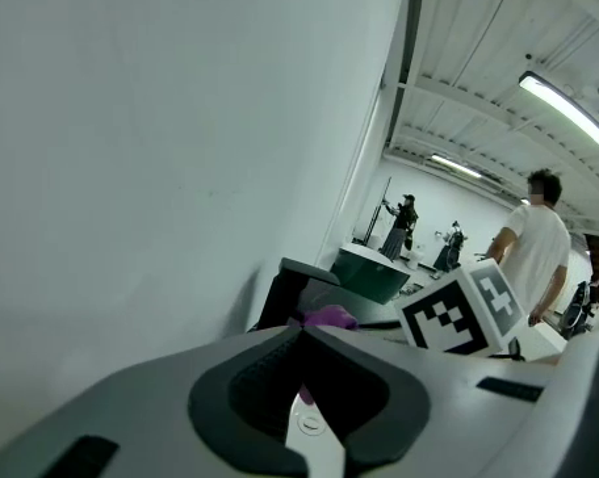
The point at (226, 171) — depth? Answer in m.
Its depth is about 0.168 metres.

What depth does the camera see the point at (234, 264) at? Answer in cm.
24.3 centimetres or so.

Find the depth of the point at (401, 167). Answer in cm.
Maybe 416.2 centimetres.

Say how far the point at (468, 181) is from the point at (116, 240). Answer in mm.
5704 millimetres or so.

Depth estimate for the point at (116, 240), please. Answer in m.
Close to 0.097 metres.

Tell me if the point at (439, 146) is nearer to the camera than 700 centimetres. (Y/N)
Y.

